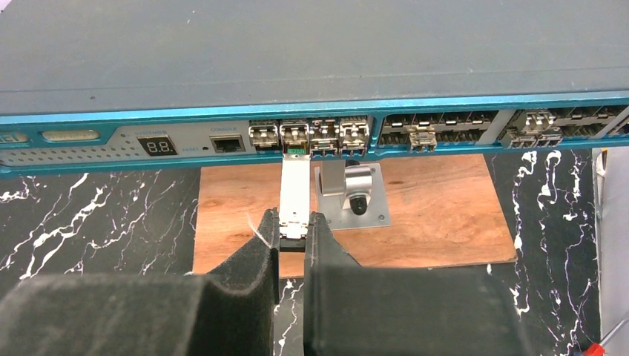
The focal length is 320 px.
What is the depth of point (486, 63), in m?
0.165
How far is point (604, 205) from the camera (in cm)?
50.5
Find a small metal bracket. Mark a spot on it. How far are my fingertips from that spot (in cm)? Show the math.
Where the fingertips would meet: at (297, 219), depth ≈ 14.9 cm
Small metal bracket: at (363, 183), depth ≈ 40.8 cm
Forward = object depth - fingertip depth = 40.8 - 14.9 = 25.9 cm
Right of the fingertips ≈ 7.0 cm
Down from the fingertips ≈ -1.5 cm
Distance = √(forward² + right² + down²) = √(25.9² + 7.0² + (-1.5)²) = 26.9 cm
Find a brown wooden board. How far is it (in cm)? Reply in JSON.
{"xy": [446, 231], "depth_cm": 45.1}
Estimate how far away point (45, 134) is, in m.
0.149
